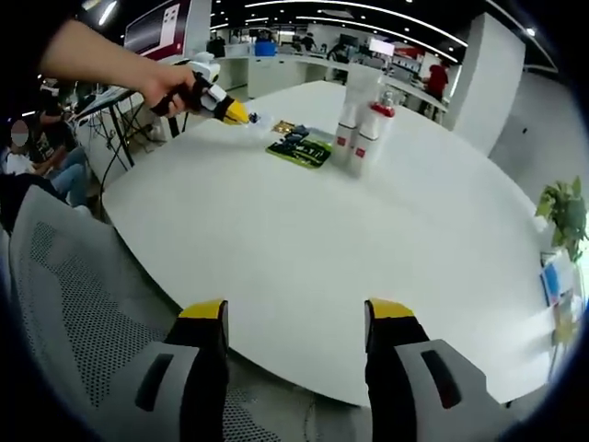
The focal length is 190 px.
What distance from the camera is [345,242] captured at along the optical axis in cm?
24.3

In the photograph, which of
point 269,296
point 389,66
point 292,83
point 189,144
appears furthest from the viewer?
point 389,66

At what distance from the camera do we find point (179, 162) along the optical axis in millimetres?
319

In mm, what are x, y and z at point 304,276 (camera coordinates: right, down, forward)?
(9, 66, 209)

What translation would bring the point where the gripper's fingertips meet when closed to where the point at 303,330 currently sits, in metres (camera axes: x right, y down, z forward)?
(-0.004, 0.057, 0.044)

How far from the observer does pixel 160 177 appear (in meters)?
0.289

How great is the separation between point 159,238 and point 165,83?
0.864 feet

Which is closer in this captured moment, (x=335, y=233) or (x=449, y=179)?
(x=335, y=233)

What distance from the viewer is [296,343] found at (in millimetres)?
161

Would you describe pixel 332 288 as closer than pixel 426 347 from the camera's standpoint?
No

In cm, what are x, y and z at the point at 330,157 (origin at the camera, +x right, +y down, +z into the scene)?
(6.4, -11.1, 34.9)

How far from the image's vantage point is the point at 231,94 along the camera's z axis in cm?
286.6

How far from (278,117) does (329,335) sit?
0.500 metres

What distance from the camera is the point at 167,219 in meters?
0.236

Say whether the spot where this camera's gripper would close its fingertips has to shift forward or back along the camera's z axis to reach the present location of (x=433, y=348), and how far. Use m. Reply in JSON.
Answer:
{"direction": "back", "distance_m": 0.081}

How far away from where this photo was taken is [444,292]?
202 millimetres

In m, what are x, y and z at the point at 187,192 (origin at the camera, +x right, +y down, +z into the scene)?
(-0.171, -0.039, 0.271)

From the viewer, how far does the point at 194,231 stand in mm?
229

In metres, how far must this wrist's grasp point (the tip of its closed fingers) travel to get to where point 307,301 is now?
0.071

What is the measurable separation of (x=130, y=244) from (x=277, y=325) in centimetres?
22.9

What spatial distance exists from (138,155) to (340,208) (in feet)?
7.275

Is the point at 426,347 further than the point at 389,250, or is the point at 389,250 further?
the point at 389,250

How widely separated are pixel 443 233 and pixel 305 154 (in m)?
0.297

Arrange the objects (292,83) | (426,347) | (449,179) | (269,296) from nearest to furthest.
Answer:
(426,347), (269,296), (449,179), (292,83)

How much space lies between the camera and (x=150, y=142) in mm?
1630

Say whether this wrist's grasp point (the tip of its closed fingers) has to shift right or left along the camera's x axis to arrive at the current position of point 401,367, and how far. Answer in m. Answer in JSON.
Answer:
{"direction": "right", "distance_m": 0.024}

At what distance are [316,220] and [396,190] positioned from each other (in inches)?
7.11
